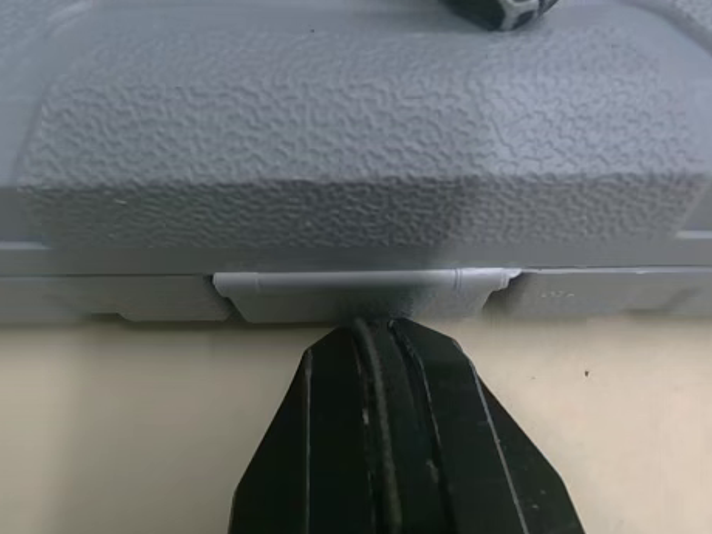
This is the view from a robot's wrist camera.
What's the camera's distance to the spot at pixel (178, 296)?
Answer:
Approximately 0.085 meters
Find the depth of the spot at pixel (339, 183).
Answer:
Approximately 0.063 meters
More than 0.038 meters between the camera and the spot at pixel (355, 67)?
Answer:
Yes
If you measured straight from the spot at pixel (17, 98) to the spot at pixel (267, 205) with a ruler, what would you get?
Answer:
Approximately 0.031 meters
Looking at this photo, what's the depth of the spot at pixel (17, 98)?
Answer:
Approximately 0.067 meters
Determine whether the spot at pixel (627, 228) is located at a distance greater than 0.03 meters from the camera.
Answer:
Yes
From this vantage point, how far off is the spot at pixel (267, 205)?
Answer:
Approximately 0.065 meters
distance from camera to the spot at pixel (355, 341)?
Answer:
Approximately 0.077 meters
